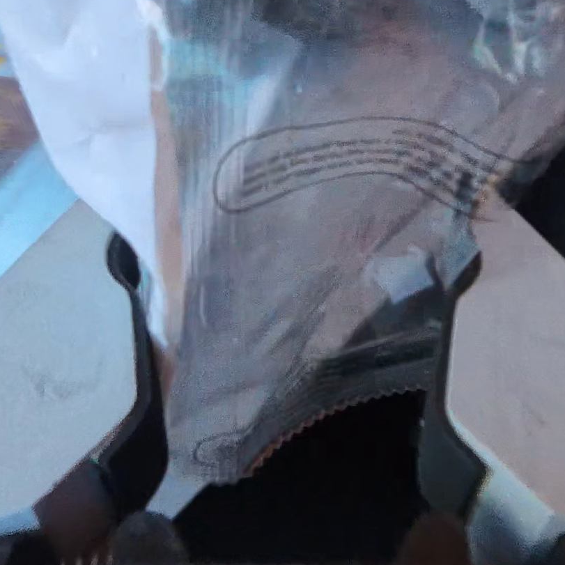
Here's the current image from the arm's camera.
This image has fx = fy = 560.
what's the real distance the spot at (x=301, y=300) to the spot at (x=6, y=198)
Tell me briefly. approx 14.6 centimetres
What's the depth to the spot at (x=542, y=109)? Tell me briefly. I'd estimate 8.9 centimetres.
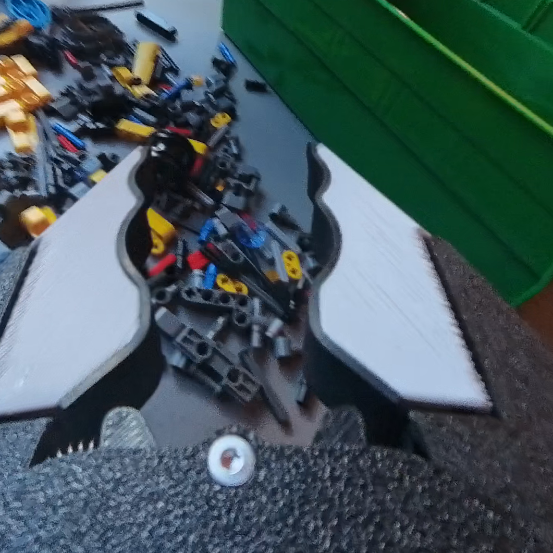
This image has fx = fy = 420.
what's the real distance the spot at (x=493, y=322) to the green bin seen at (x=438, y=82)
Tell me briefly. approx 13.4 centimetres
What's the depth to the green bin seen at (x=438, y=82)? Tell me briefly. I'd estimate 17.5 centimetres.
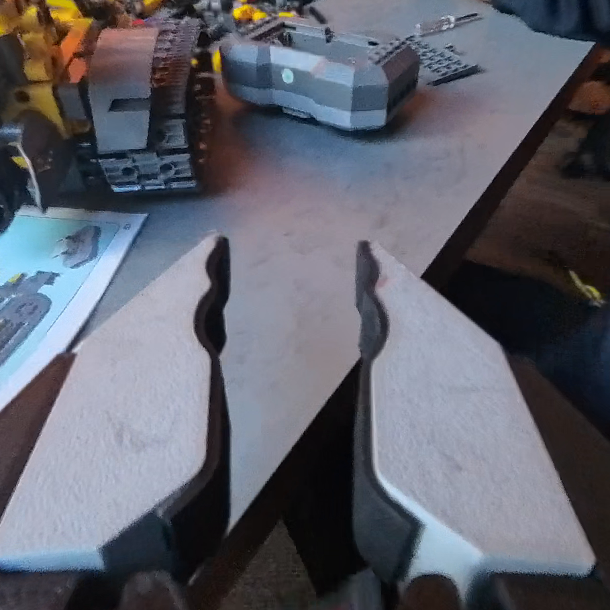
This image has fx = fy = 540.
what's the real distance the grey housing seen at (x=320, y=82) to the table seen at (x=313, y=194)
Tell me briefly. approx 6.1 centimetres
What's the depth to the table seen at (x=313, y=194)? Tell me briefly. I'd estimate 25.5 centimetres.
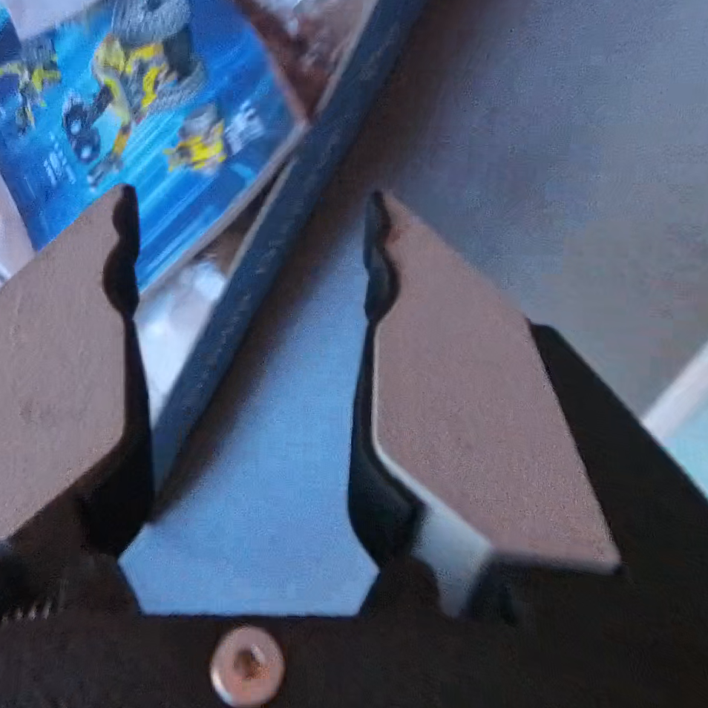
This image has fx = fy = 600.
what's the real distance the spot at (x=426, y=475) to the blue printed booklet seen at (x=128, y=107)
Tell me briefly. approx 18.9 centimetres
What's the depth to the spot at (x=610, y=309)? Tell me briefly. I'd estimate 20.3 centimetres.
